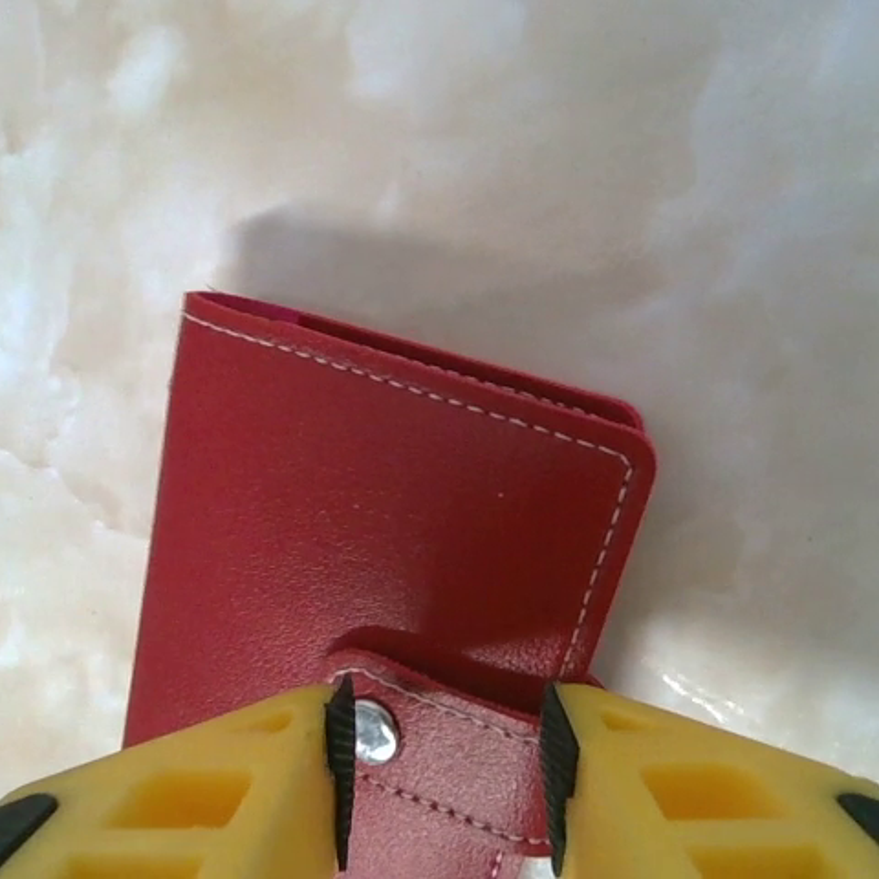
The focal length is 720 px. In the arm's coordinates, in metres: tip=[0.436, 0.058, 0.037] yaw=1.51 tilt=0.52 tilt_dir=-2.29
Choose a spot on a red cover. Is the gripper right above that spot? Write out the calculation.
Red cover: pixel (370, 513)
Going straight down, the gripper lands at: (464, 700)
Offset right in the picture ≈ -0.015 m
Offset up in the picture ≈ 0.025 m
Picture right, in the arm's axes = (cos(yaw), sin(yaw)) = (cos(1.51), sin(1.51)) = (0.061, 0.998)
Picture up, in the arm's axes = (-sin(yaw), cos(yaw)) = (-0.998, 0.061)
Move = offset right × picture right + offset up × picture up = -0.015 × (0.061, 0.998) + 0.025 × (-0.998, 0.061) = (-0.026, -0.013) m
Target = tip + move = (0.436, 0.058) + (-0.026, -0.013) = (0.410, 0.045) m
Distance to move = √((-0.026)² + (-0.013)²) = 0.029 m
Lined up (within 0.02 m)? 0.029 ≥ 0.02, so no
